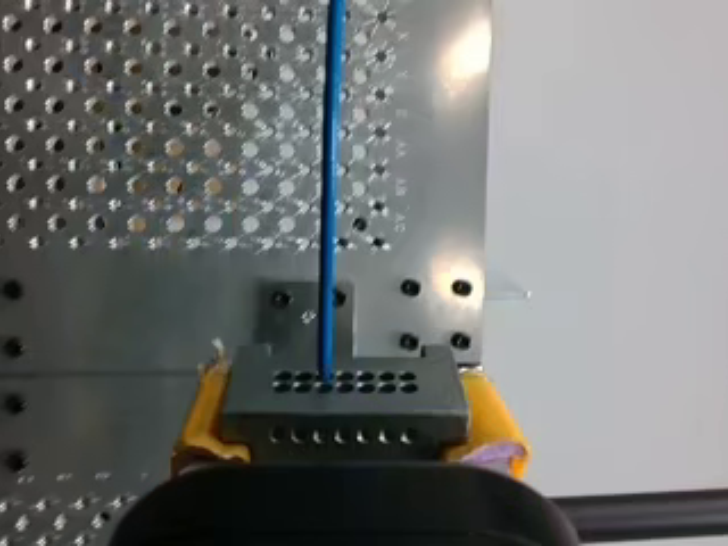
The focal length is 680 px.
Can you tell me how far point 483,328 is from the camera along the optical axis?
0.43 meters

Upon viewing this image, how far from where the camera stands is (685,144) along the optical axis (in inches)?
16.96

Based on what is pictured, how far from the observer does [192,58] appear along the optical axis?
0.36 m

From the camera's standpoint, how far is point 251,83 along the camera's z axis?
0.37 meters

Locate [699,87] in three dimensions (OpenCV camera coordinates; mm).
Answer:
(203, -112, 428)

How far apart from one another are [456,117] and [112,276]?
0.21 meters

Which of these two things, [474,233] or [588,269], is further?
[588,269]

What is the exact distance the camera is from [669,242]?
43.6 centimetres

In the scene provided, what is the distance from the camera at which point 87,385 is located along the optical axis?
0.36 m

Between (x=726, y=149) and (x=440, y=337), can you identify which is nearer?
(x=440, y=337)

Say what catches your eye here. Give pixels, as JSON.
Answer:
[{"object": "blue cable", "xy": [333, 171]}, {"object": "dark grey connector", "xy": [340, 403]}]

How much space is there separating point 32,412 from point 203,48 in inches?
8.37

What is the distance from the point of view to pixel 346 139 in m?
0.38

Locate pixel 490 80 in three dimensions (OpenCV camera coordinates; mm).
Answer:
(70, -107, 388)

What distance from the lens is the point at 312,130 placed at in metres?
0.37

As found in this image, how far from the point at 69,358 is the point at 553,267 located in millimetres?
286

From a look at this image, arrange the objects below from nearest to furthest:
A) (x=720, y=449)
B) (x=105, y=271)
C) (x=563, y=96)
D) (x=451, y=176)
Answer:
(x=105, y=271) < (x=451, y=176) < (x=563, y=96) < (x=720, y=449)

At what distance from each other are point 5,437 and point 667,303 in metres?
0.40
